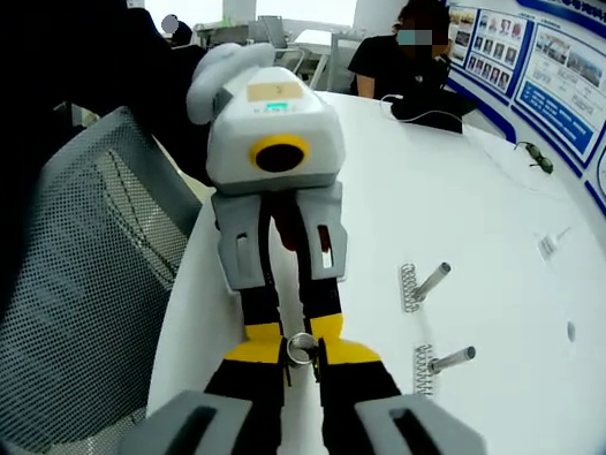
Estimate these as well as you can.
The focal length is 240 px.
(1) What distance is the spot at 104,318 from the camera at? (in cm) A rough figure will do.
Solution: ~15 cm
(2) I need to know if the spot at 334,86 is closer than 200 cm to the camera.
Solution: yes
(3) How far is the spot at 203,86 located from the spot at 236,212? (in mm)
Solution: ~76 mm
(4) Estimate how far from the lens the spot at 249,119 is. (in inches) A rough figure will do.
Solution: ~4 in
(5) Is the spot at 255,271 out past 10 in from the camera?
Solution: no
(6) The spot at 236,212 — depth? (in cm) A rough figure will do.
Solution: ~14 cm
